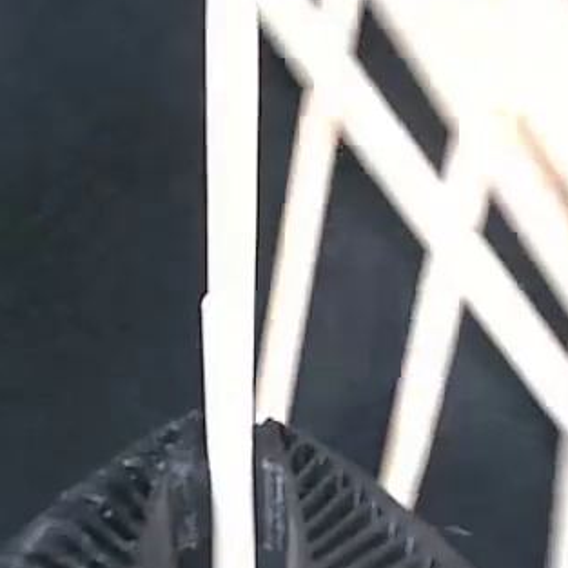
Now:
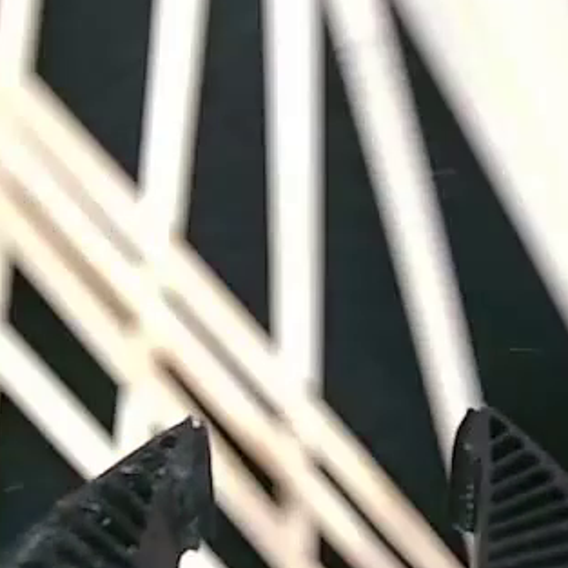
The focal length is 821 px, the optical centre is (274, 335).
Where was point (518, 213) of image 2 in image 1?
out of view
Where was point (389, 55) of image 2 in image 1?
out of view
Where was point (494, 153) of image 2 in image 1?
out of view
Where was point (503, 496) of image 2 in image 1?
on the gripper
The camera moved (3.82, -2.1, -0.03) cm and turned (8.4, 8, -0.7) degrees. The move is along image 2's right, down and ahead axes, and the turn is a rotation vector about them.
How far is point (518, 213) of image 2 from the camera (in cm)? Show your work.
In image 1: out of view, so can't triangulate
Depth by eye ≈ 16.1 cm
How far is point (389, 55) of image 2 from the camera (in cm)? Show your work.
In image 1: out of view, so can't triangulate
Depth by eye ≈ 15.5 cm
